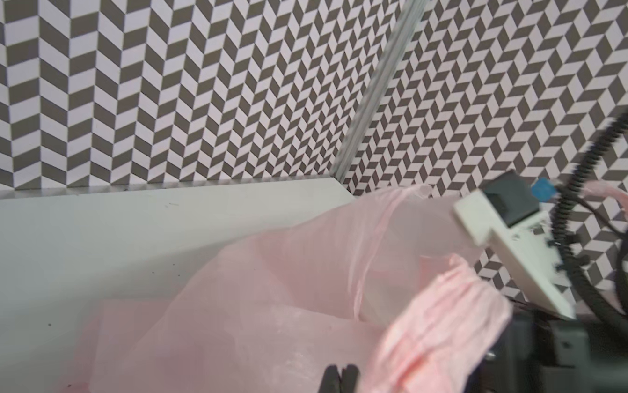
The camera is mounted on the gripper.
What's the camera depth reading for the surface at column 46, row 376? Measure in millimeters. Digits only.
259

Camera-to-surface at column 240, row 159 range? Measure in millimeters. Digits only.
588

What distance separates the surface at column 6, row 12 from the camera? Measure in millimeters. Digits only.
306

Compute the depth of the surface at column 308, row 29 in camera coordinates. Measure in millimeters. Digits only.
524

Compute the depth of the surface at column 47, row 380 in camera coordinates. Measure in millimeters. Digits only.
257

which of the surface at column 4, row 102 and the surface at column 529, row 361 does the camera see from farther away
surface at column 4, row 102

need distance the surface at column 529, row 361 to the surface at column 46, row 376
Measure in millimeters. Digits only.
350

